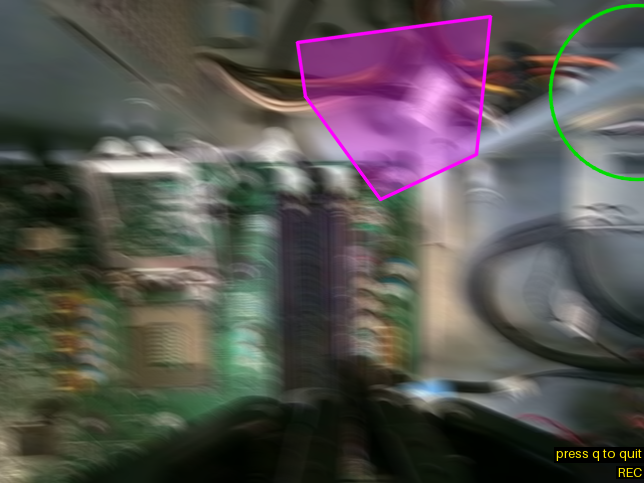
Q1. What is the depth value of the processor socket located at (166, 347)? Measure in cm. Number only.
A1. 19.0

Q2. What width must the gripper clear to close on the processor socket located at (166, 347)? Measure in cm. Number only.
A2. 4.0

